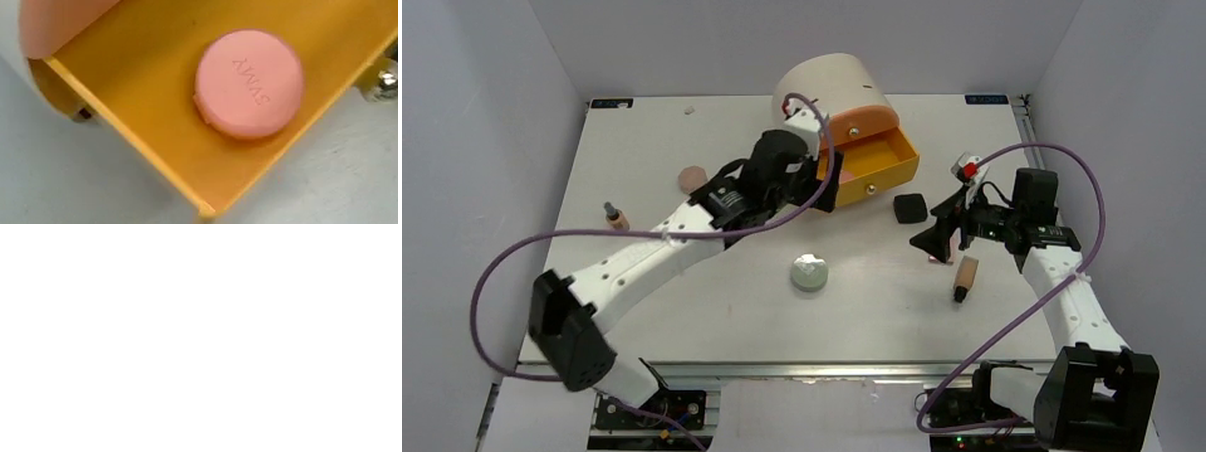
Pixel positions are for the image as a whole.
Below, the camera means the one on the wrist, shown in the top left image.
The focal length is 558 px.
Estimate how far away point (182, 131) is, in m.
0.29
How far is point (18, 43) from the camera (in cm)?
20.6
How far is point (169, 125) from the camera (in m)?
0.29
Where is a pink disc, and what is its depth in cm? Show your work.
Pixel: (248, 83)
Endpoints: (194, 84), (304, 84)
Size in the image = 304 − 194 = 110 px
Actual size ≈ 5.3 cm
Distance from the camera = focal length × actual size / size in the image = 558 × 5.3 / 110 = 26.9 cm
